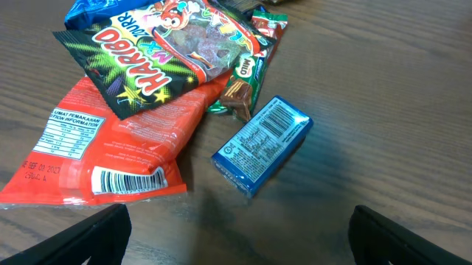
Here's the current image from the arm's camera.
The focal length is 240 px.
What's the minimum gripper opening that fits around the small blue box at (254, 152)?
About 3.8 centimetres across.

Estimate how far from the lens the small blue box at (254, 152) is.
17.2 centimetres from the camera.

